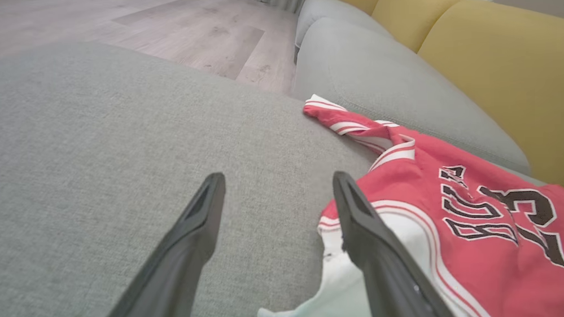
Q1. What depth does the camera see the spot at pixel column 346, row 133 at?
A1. 322 millimetres

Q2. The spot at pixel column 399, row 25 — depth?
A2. 1791 millimetres

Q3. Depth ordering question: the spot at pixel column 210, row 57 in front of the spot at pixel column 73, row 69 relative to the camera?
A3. No

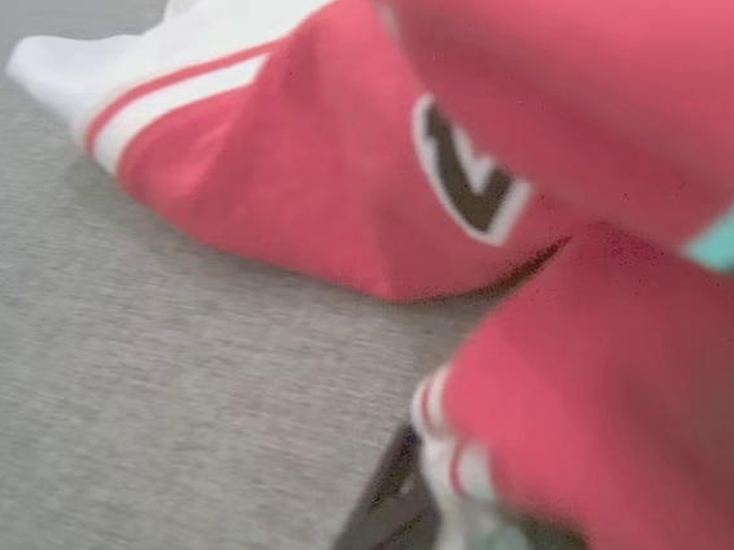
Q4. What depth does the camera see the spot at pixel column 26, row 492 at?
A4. 128 millimetres

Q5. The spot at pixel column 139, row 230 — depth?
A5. 170 millimetres

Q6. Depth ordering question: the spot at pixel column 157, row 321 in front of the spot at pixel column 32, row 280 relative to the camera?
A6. Yes

